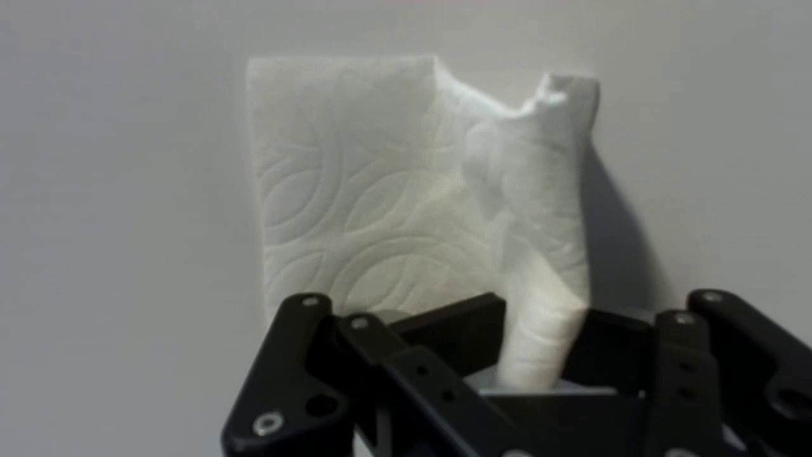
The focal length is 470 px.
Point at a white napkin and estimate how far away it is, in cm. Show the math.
Pixel: (368, 184)
Edge pixels: (257, 212), (583, 229)
Apparent span = sqrt((583 - 257)^2 + (229 - 212)^2) = 326 px
True span ≈ 9.9 cm
Distance from the camera = focal length * true span / apparent span = 470 * 9.9 / 326 = 14.3 cm
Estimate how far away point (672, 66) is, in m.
0.129
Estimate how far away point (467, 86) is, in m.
0.132
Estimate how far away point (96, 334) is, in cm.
15.9
